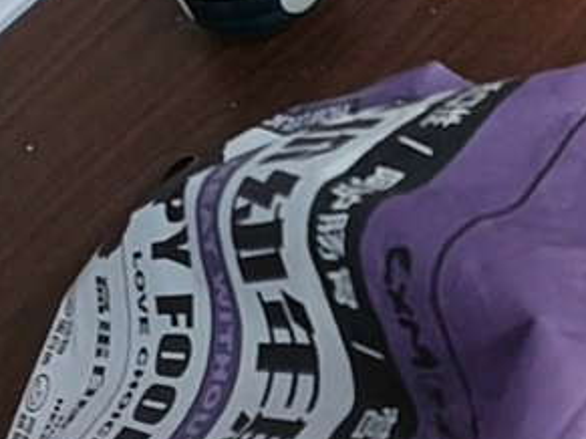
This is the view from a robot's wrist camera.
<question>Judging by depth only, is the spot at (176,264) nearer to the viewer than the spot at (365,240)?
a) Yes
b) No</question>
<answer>b) No</answer>
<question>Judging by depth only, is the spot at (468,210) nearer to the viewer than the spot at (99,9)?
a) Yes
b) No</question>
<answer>a) Yes</answer>
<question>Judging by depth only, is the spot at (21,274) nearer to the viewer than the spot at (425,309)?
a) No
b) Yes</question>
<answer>a) No</answer>
